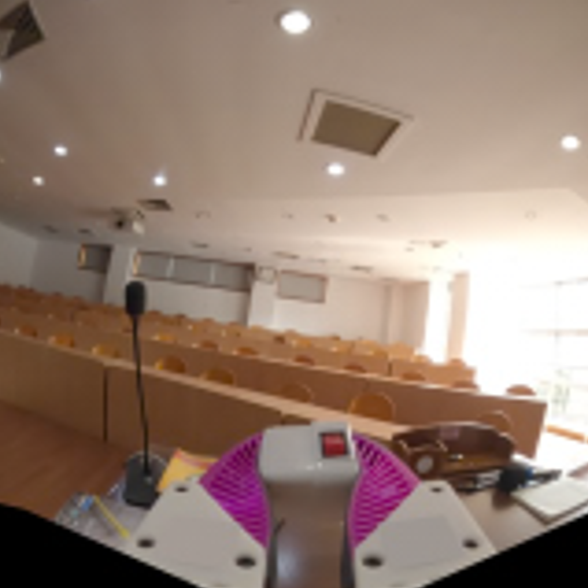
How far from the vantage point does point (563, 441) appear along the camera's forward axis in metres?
2.902

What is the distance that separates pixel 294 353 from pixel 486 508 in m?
4.026

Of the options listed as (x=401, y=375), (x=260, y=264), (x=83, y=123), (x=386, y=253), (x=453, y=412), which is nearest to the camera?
(x=83, y=123)

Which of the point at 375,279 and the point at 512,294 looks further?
the point at 375,279

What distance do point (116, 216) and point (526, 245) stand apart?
17.759 ft

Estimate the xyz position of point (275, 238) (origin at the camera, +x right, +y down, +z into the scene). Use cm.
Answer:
(-27.6, -81.9, 472.3)

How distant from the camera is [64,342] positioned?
321.9 centimetres

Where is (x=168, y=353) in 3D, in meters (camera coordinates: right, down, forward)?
(-1.473, 0.672, 3.535)

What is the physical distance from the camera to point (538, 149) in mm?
1293

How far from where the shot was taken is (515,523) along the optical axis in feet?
1.408

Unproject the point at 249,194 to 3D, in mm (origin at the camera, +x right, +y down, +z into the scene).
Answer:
(-434, -966, 3011)

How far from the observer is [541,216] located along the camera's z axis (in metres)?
2.119

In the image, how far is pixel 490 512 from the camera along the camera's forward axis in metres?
0.510

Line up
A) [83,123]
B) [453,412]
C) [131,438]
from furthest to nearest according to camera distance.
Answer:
[453,412], [131,438], [83,123]

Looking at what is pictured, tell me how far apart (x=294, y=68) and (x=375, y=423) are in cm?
207.6

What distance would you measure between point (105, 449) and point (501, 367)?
5.917 meters

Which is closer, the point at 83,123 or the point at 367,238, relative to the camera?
the point at 83,123

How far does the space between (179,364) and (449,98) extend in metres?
3.294

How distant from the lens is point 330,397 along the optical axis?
10.193 ft

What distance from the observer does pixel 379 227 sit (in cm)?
350.3

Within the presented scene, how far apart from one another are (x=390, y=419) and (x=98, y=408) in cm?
259.3

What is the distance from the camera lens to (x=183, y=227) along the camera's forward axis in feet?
15.073

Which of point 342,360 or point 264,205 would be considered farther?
point 342,360
